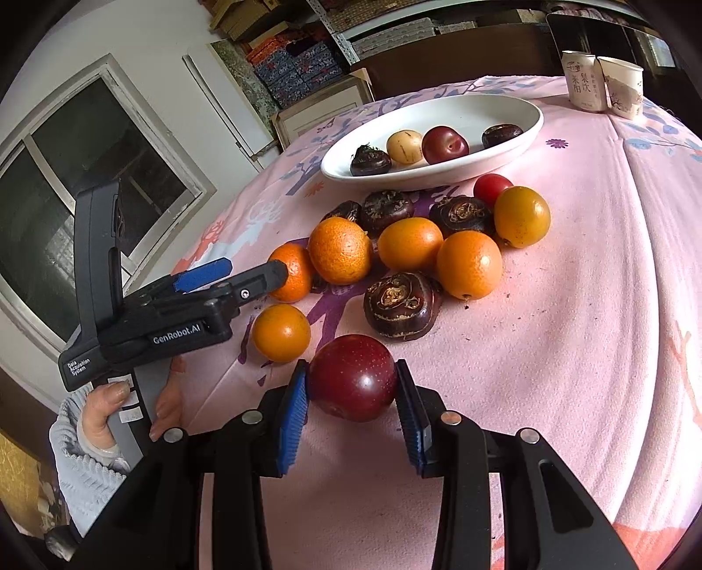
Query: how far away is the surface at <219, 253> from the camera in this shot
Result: 35.6 centimeters
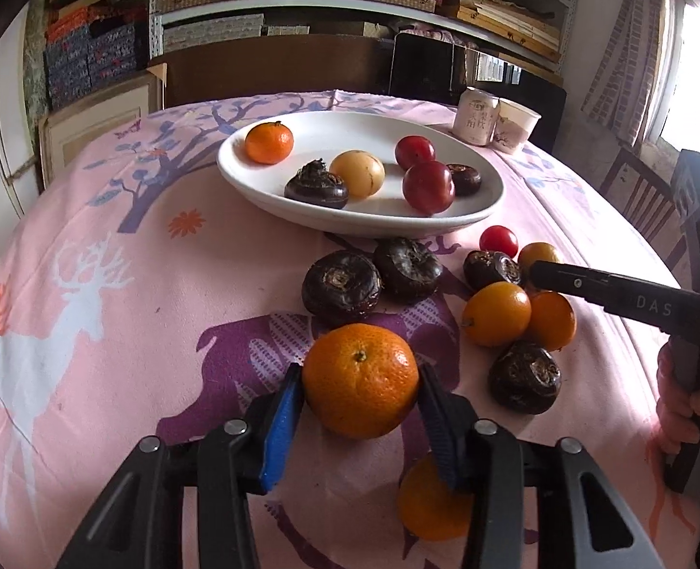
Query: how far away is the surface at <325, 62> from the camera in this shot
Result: 89.8 centimeters
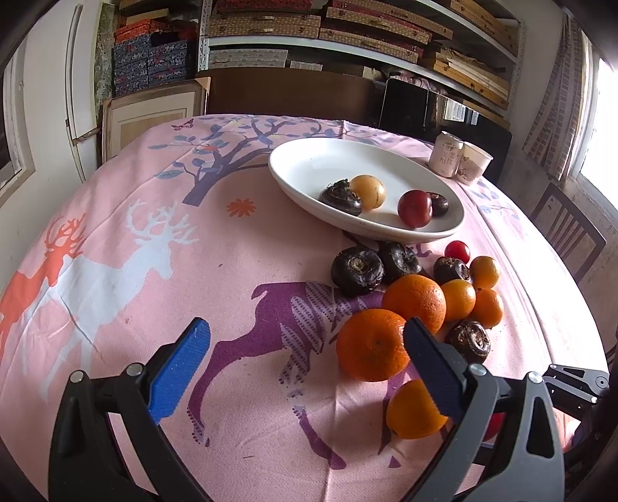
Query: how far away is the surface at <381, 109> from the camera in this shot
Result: 101.5 centimeters
